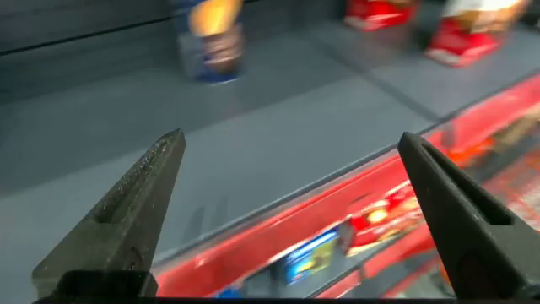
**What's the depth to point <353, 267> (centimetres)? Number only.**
60.8

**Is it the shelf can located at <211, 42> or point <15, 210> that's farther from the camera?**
shelf can located at <211, 42>

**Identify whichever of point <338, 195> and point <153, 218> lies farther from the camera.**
point <338, 195>

